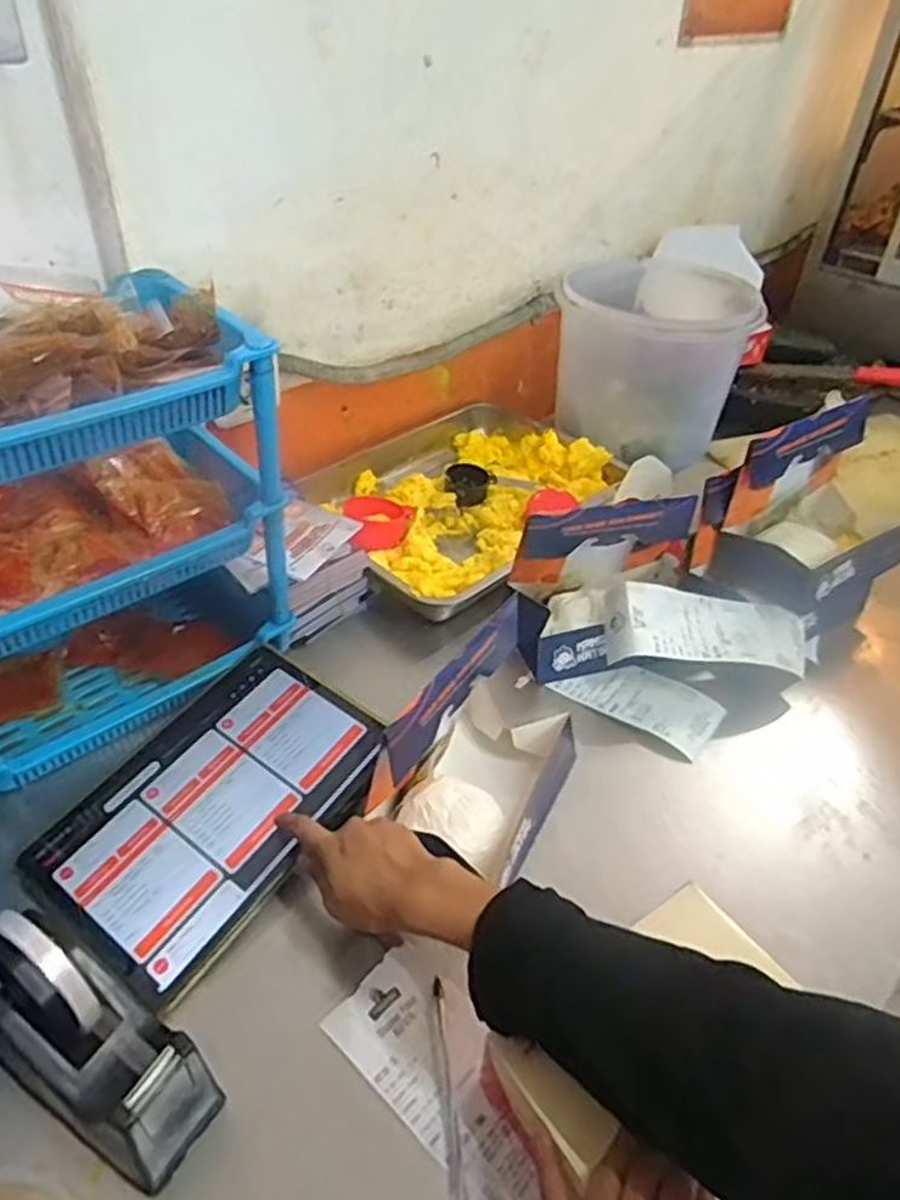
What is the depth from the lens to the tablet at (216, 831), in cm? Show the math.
Edge pixels: (334, 693), (83, 944)
Physical span across the line of sight ≈ 27.4 cm
Span in pixels = √((334 - 83)² + (944 - 693)²) = 355 px
Focal length ≈ 770 px
Depth = focal length · physical span / span in pixels = 770 · 27.4 / 355 = 59.4 cm
